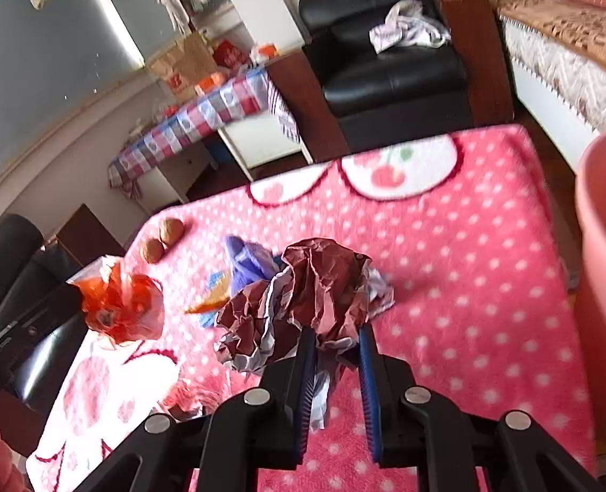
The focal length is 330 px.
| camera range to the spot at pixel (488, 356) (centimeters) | 14 |
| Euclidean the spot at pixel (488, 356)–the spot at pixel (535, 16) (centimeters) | 96 |
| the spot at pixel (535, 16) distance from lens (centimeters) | 55 |
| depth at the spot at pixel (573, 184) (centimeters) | 70 |
